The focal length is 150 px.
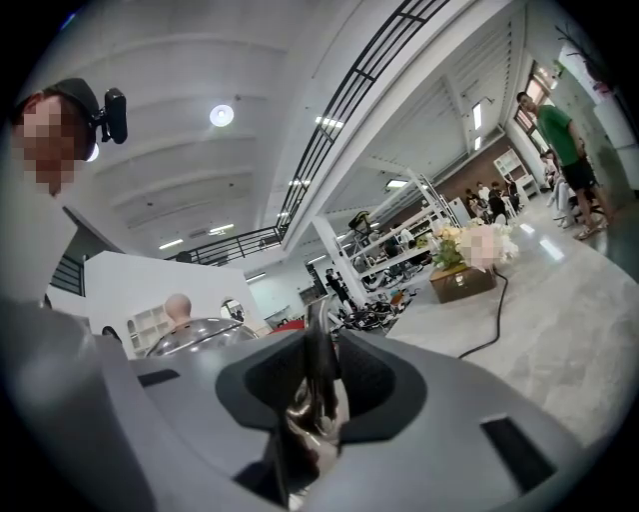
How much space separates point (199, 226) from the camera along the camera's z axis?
5938 mm

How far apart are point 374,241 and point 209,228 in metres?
7.713

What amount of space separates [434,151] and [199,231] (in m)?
9.630

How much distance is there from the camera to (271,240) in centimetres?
559.6

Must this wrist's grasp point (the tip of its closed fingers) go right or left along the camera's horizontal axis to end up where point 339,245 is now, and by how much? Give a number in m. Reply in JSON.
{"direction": "right", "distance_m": 0.374}

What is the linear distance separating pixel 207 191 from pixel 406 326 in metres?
7.091

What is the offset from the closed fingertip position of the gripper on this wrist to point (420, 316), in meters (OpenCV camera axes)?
(0.358, 0.162, 0.360)

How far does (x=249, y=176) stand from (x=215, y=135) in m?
2.154

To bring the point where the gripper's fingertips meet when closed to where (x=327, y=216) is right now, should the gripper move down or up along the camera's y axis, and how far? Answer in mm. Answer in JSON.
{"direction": "up", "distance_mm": 1148}

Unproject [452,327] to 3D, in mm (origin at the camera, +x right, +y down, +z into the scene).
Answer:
(345, 189, 306)

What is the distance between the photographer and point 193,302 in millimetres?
2336

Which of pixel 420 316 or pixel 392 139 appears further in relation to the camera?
pixel 392 139

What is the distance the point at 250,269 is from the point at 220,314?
2.018m

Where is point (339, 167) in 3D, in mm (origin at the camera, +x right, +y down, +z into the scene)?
(287, -1493, 2318)

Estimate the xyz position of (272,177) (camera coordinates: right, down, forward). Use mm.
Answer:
(-1852, -2878, 4998)

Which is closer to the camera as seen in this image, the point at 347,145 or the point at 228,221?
the point at 347,145

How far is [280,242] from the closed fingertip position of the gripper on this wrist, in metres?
5.616

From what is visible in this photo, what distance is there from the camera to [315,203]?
313.0cm

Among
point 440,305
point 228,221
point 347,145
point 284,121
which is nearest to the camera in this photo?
point 440,305

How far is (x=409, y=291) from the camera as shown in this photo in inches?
86.69

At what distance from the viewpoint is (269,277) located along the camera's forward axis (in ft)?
18.187

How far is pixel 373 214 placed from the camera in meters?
2.275

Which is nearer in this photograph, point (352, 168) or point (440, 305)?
point (440, 305)

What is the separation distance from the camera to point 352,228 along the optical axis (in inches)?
103.02

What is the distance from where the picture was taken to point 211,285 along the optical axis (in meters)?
2.650

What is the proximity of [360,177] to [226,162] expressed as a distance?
15.364 feet

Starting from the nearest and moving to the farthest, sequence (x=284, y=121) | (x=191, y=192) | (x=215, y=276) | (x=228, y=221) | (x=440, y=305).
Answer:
(x=440, y=305), (x=215, y=276), (x=284, y=121), (x=191, y=192), (x=228, y=221)
